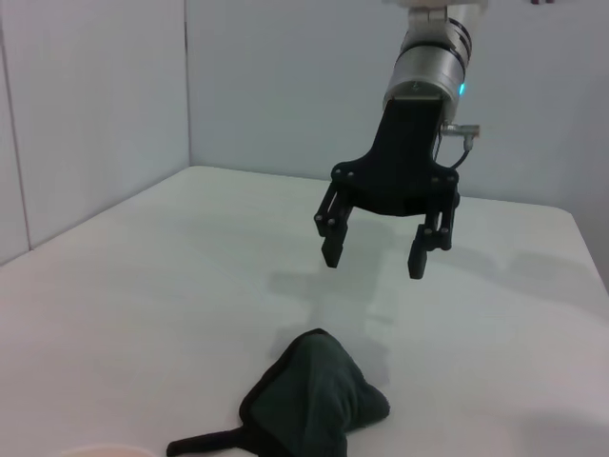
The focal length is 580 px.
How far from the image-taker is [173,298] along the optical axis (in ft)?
1.789

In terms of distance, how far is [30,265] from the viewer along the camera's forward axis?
596 mm

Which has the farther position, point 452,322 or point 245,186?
point 245,186

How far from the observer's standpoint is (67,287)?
1.827ft

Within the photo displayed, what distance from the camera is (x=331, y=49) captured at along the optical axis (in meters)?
0.847

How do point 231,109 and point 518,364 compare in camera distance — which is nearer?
point 518,364

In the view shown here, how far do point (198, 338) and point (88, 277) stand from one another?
6.30 inches

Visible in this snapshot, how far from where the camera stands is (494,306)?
22.14 inches

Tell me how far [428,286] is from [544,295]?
115mm

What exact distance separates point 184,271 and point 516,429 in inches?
13.58

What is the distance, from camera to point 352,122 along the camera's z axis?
0.880 meters

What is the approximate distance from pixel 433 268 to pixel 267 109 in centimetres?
40.6

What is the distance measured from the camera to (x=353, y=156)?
901 mm

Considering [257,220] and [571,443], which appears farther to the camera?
[257,220]

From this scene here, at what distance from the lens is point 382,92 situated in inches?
33.51

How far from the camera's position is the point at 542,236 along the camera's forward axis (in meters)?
0.744

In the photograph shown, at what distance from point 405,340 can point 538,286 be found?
0.197m

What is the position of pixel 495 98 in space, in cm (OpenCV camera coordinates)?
(27.4, -18.5, 81.4)

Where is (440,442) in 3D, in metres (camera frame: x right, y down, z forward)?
(0.093, 0.139, 0.384)

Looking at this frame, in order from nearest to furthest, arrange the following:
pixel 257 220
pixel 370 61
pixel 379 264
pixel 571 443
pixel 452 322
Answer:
1. pixel 571 443
2. pixel 452 322
3. pixel 379 264
4. pixel 257 220
5. pixel 370 61

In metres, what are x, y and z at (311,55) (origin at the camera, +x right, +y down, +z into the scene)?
(0.020, -0.259, 0.858)

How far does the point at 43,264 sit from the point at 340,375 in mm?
356

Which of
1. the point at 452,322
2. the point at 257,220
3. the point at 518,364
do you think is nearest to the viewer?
the point at 518,364
